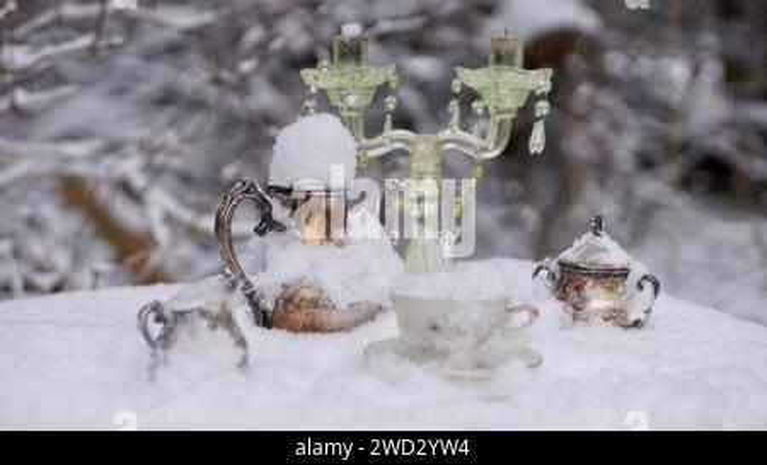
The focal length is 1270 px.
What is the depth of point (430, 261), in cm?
121.4
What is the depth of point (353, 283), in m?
1.106
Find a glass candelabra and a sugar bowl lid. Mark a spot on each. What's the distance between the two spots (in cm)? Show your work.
Glass candelabra: at (430, 149), depth ≈ 116.8 cm
Sugar bowl lid: at (595, 251), depth ≈ 115.8 cm
Difference in the image plane ≈ 17.7 cm
Depth difference = 116.8 − 115.8 = 1.0 cm
Distance = √(difference in the image plane² + depth difference²) = √(17.7² + 1.0²) = 17.7 cm
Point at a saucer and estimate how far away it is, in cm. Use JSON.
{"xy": [457, 360], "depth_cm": 99.0}
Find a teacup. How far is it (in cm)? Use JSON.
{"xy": [457, 321], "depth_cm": 98.3}
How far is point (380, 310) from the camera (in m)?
1.143
